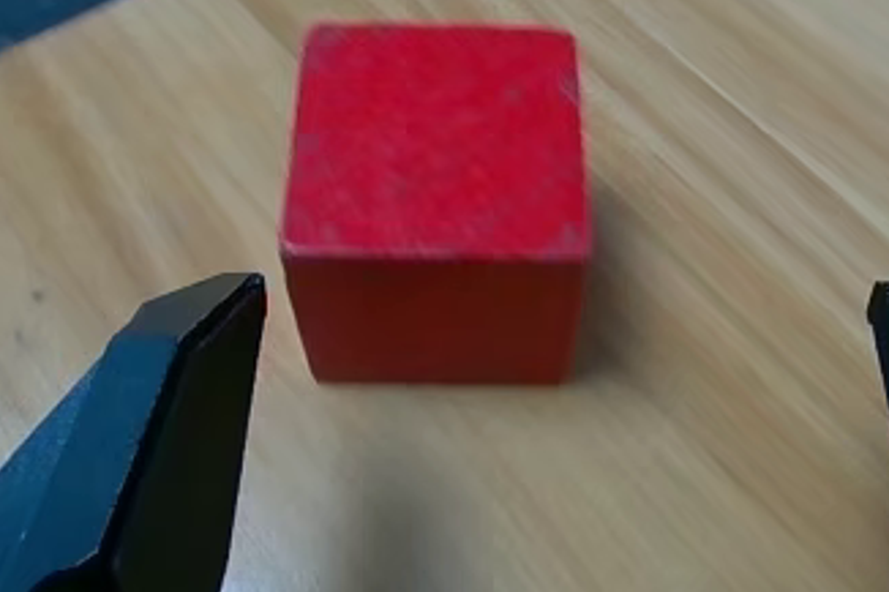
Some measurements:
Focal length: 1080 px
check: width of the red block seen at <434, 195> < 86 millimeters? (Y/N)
Y

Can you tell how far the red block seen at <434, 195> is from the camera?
Roughly 13.7 centimeters from the viewpoint.

